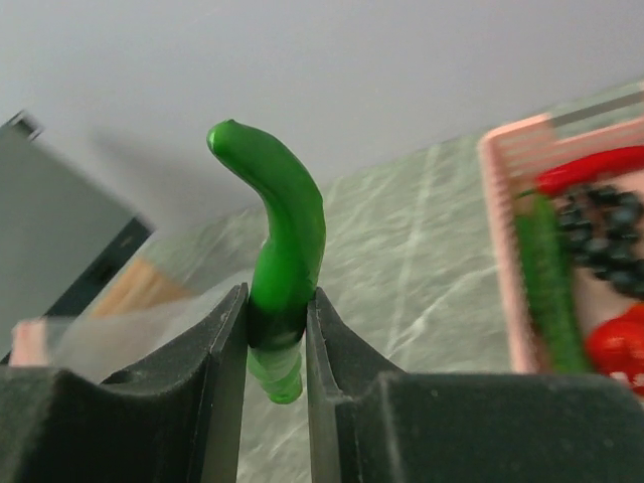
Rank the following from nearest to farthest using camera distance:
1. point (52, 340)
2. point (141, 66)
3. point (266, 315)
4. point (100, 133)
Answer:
point (266, 315) → point (52, 340) → point (141, 66) → point (100, 133)

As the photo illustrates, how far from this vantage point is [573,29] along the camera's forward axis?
49.2 centimetres

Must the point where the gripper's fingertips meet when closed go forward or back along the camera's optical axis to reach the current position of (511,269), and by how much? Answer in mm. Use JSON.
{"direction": "forward", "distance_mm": 248}

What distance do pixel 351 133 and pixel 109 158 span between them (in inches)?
15.73

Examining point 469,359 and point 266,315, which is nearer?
point 266,315

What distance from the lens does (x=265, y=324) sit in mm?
125

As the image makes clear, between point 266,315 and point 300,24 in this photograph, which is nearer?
point 266,315

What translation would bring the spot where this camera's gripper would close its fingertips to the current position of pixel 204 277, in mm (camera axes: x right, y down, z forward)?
(-179, 41, 561)

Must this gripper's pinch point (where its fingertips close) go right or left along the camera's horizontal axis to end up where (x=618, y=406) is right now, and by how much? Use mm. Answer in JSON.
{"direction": "right", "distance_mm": 38}

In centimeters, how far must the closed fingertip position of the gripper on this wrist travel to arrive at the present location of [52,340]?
20.7

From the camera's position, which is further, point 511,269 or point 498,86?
point 498,86

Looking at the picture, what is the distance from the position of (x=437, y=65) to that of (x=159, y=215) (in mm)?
541

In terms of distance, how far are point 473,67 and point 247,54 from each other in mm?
277

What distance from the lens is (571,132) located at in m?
0.451

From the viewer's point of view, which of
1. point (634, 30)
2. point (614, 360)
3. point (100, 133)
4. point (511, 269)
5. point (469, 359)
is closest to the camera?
point (614, 360)

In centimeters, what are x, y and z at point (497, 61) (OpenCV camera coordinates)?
(20.7, -21.2, 52.6)

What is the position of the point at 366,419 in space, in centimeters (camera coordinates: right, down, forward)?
(0.3, 1.3, 3.2)

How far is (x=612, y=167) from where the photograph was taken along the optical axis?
0.452 m

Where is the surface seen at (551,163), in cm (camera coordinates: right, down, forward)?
(24.6, -8.4, 48.2)

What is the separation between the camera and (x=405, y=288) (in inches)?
20.17

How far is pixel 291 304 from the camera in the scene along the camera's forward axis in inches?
4.77

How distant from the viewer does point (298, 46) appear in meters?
0.527

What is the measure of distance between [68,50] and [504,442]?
67.7cm

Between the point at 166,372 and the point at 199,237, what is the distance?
0.736 meters

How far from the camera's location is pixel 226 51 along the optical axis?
1.763ft

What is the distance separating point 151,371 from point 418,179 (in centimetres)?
56.3

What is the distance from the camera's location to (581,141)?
0.455 m
